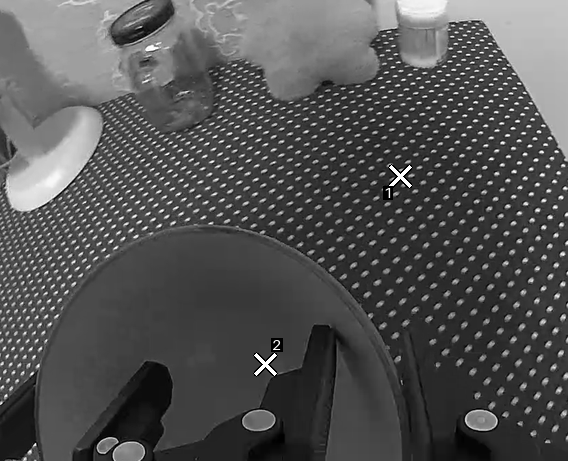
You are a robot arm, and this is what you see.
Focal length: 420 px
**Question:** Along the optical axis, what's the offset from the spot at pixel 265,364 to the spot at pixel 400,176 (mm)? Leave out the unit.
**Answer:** 203

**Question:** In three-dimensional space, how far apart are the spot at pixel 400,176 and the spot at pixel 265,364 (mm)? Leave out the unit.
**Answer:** 247

